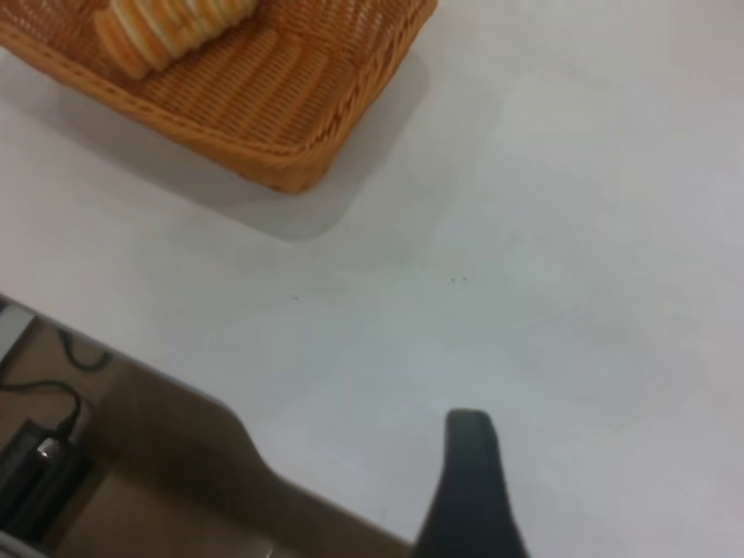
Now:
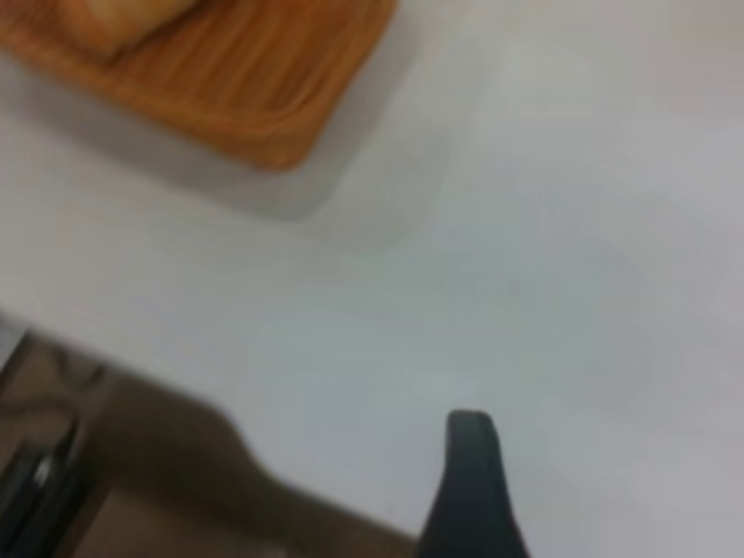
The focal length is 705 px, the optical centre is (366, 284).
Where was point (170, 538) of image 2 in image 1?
[162, 525]
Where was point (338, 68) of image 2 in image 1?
[355, 105]
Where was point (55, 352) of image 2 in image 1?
[62, 334]
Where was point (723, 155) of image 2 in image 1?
[711, 203]
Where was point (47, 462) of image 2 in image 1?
[47, 444]
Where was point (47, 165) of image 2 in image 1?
[77, 173]
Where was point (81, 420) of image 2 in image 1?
[84, 404]
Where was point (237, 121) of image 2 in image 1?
[259, 150]
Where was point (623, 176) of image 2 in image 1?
[616, 217]
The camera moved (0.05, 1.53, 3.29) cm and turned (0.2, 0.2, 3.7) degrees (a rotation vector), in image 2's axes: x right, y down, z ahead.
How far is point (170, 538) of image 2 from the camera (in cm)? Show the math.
In image 1: (162, 525)
Lens distortion: small
Without the rotation = (162, 525) rotated by (-0.2, -0.2, -3.7) degrees = (175, 541)
Parallax in x = 175 - 170 = 5 px, too small to triangulate
Estimated depth: about 121.8 cm
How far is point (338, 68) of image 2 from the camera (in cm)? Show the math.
In image 1: (355, 105)
Lens distortion: small
Without the rotation = (355, 105) rotated by (-0.2, -0.2, -3.7) degrees = (341, 109)
Parallax in y = 109 - 68 = 41 px
Pixels from centre = 109 - 284 = -175 px
Depth = (focal length * move down - pixels from centre * move ahead) / parallax = (705 * 1.53 - (-175) * 3.29) / 41 = (1078.65 - (-575.75)) / 41 = 1654.4 / 41 = 40.4 cm
